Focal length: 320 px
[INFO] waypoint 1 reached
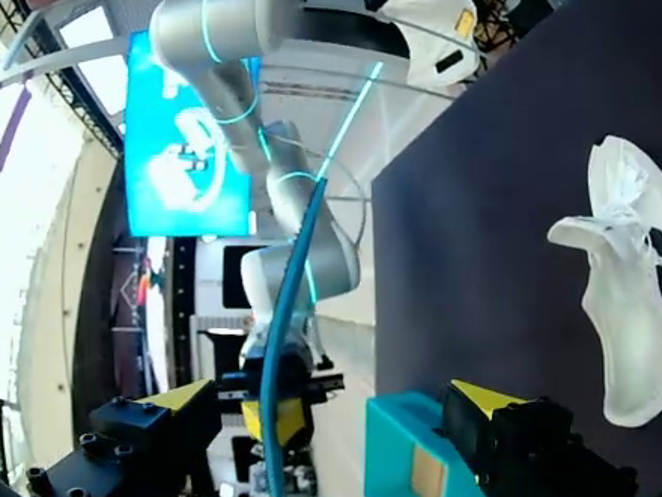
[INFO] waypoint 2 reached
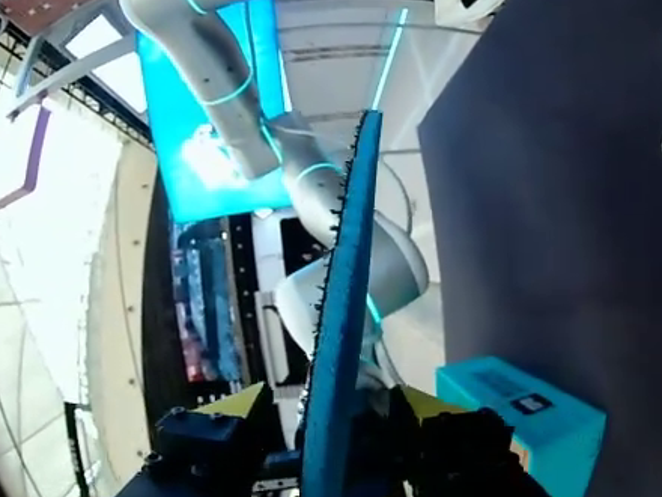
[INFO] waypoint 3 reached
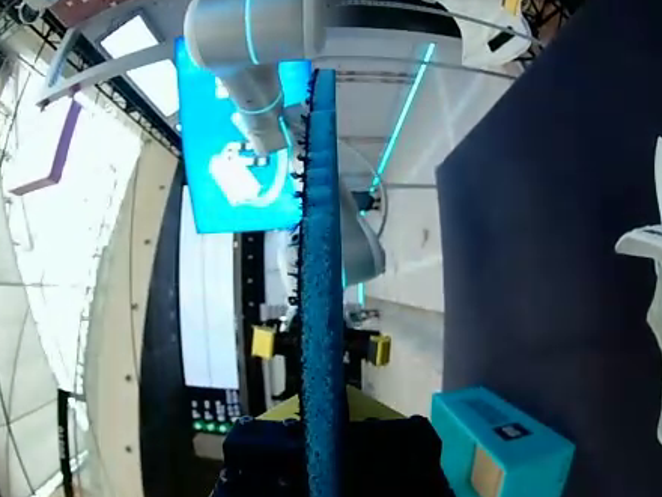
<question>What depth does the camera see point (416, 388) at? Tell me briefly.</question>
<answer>The depth is 3.88m.</answer>
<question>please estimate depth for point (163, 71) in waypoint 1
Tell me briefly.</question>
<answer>It's about 1.16m away.</answer>
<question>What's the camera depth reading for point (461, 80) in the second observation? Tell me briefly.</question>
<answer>Depth: 0.60m.</answer>
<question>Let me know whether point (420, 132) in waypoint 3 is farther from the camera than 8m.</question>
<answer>No</answer>
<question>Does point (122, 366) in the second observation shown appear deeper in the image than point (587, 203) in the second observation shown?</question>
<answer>Yes</answer>
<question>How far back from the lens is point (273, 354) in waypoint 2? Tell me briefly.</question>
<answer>Around 7.14m.</answer>
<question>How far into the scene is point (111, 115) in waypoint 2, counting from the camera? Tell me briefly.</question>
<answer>Maybe 4.04m.</answer>
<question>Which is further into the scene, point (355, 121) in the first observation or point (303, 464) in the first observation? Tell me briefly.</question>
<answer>That would be point (303, 464) in the first observation.</answer>
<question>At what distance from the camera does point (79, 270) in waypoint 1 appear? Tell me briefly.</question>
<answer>Depth: 4.32m.</answer>
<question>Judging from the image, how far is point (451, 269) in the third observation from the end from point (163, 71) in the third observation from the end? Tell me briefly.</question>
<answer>roughly 1.44m</answer>
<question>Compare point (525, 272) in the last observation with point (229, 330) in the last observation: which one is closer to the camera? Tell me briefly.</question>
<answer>Going with point (525, 272) in the last observation.</answer>
